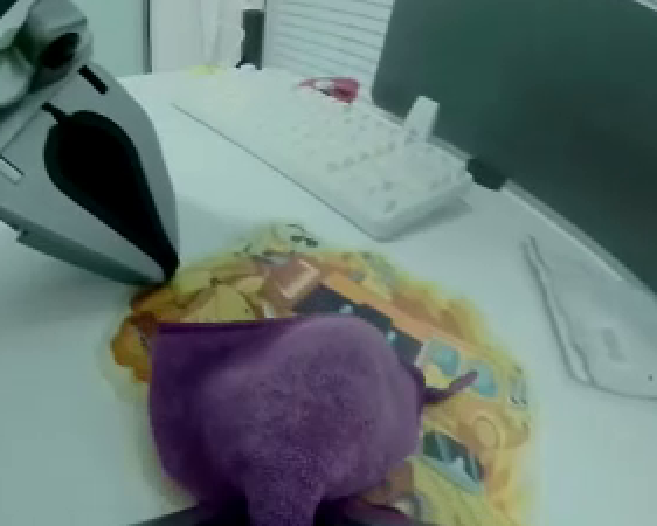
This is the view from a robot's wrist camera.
Q1. Depth reading at the cloth located at (274,410)? Answer in a sentence. If it isn't there, say "not visible".
A1. The camera is separated from the cloth located at (274,410) by 11.3 centimeters.

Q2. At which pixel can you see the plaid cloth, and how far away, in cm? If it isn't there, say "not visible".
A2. not visible

